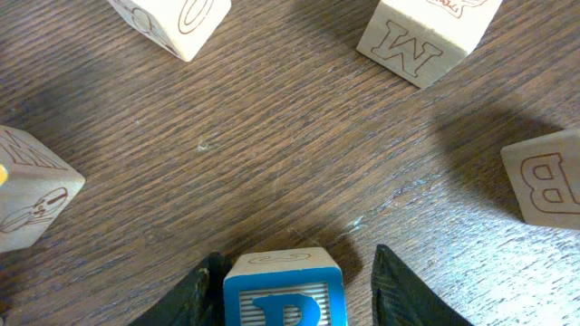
For this image, determine the depth of the spot at pixel [420, 311]. -> 6.4 centimetres.
Estimate how far from the lens the spot at pixel [393, 167] is. -> 11.5 centimetres.
When you look at this photo, can you tell me which of the two, the spot at pixel [544, 282] or the spot at pixel [268, 297], is positioned farther away from the camera that took it? -> The spot at pixel [544, 282].
What depth does the camera see the spot at pixel [35, 241] at? -> 10.9 centimetres.
Depth of the spot at pixel [188, 24] from the viewer? -> 10.5 centimetres.
